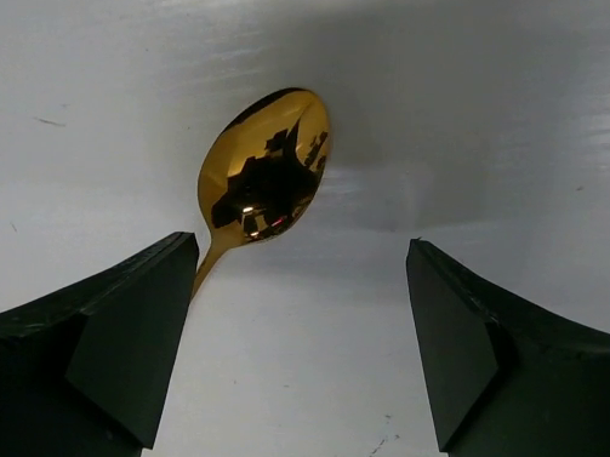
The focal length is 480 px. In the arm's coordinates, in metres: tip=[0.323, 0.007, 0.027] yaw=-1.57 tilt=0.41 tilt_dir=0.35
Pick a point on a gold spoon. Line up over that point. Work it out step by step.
Gold spoon: pixel (262, 169)
Spot straight below the gripper: (307, 220)
Gap right in the image ~ -0.011 m
Gap up in the image ~ 0.025 m
Image right, in the arm's axes = (cos(yaw), sin(yaw)) = (cos(-1.57), sin(-1.57)) = (0.001, -1.000)
Image up, in the arm's axes = (-sin(yaw), cos(yaw)) = (1.000, 0.001)
Move = gap right * image right + gap up * image up = -0.011 * (0.001, -1.000) + 0.025 * (1.000, 0.001) = (0.025, 0.011) m
Target = tip + move = (0.323, 0.007) + (0.025, 0.011) = (0.348, 0.018) m
Distance to move = sqrt(0.025**2 + 0.011**2) = 0.027 m
Lined up already (within 0.02 m)? 0.027 >= 0.02, so no
